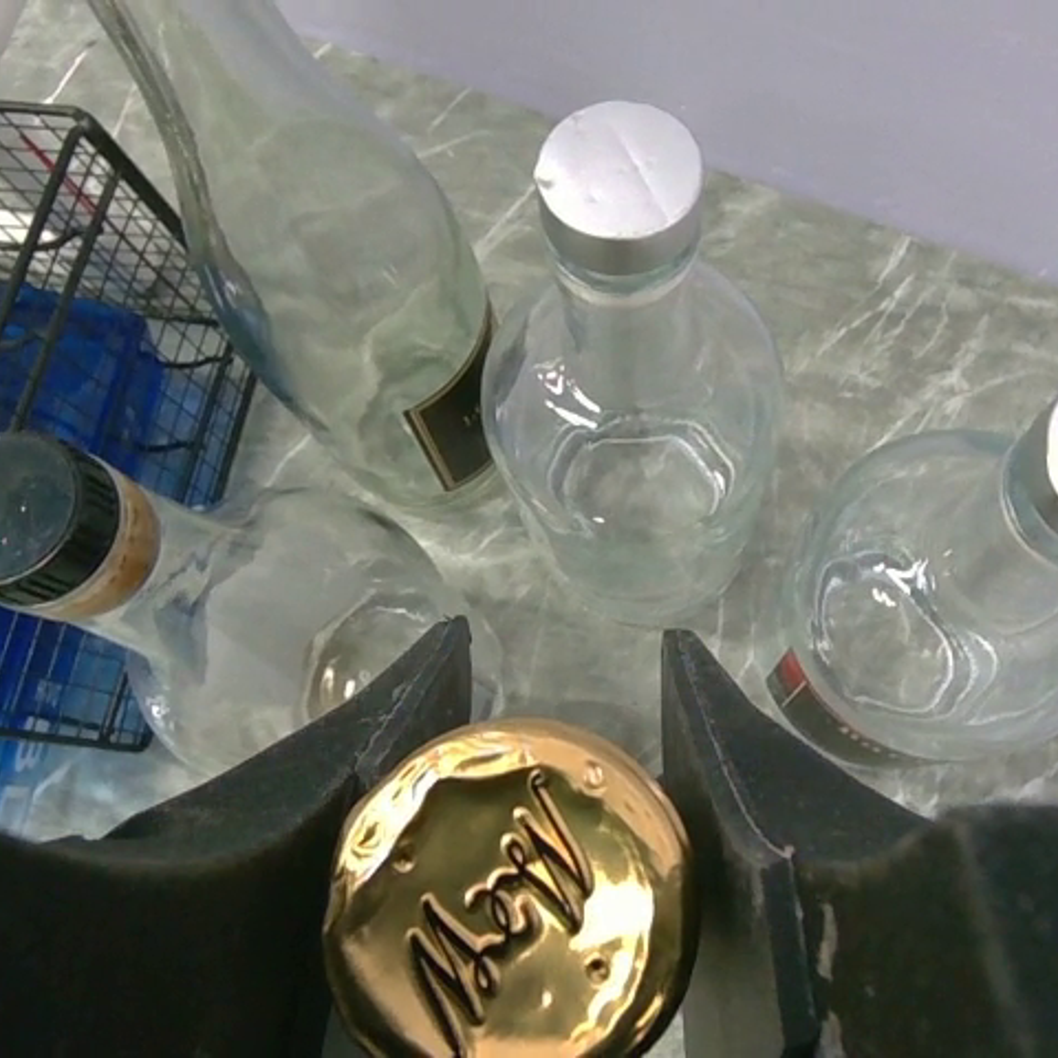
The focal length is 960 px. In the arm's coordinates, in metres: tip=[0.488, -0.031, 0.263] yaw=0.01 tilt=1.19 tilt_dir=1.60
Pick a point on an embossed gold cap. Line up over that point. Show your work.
Embossed gold cap: at (510, 920)
Spot straight below the gripper: (626, 763)
Error right in the picture: about 0.002 m
Error up in the picture: about -0.035 m
Picture right, in the arm's axes = (cos(yaw), sin(yaw)) = (cos(0.01), sin(0.01)) = (1.000, 0.010)
Picture up, in the arm's axes = (-sin(yaw), cos(yaw)) = (-0.010, 1.000)
Move = error right * picture right + error up * picture up = 0.002 * (1.000, 0.010) + (-0.035) * (-0.010, 1.000) = (0.002, -0.035) m
Goal = tip + move = (0.488, -0.031) + (0.002, -0.035) = (0.490, -0.066) m
Distance to move = sqrt(0.002^2 + (-0.035)^2) = 0.035 m
Lined up before moving (within 0.02 m)? 0.035 >= 0.02, so no
